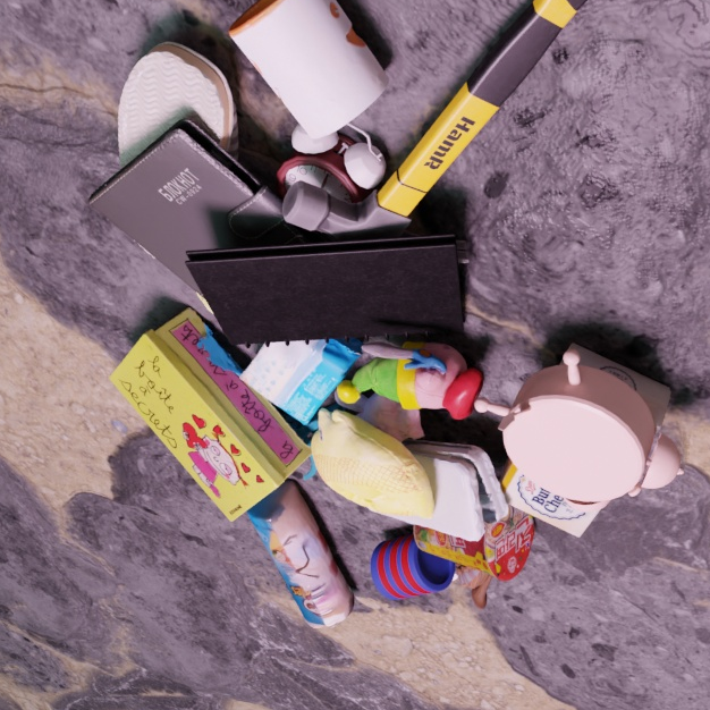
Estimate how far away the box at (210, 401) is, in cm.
117.2
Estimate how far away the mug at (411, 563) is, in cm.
129.4
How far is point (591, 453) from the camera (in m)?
1.014
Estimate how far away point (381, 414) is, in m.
1.103
